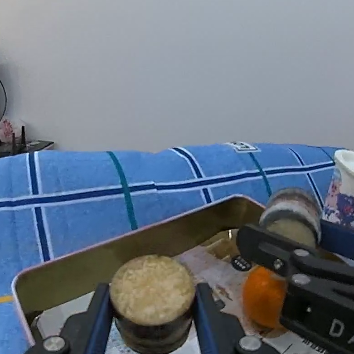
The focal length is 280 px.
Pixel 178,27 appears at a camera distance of 42.0 inches.
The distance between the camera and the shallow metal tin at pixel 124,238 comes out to 6.9 inches.
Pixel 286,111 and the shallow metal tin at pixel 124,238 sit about 43.0 inches from each other.
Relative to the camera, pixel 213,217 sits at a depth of 9.4 inches.
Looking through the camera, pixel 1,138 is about 49.4 inches away.
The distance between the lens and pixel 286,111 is 43.0 inches.
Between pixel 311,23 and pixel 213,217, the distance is 42.9 inches.
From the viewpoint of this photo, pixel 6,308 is 6.0 inches away.
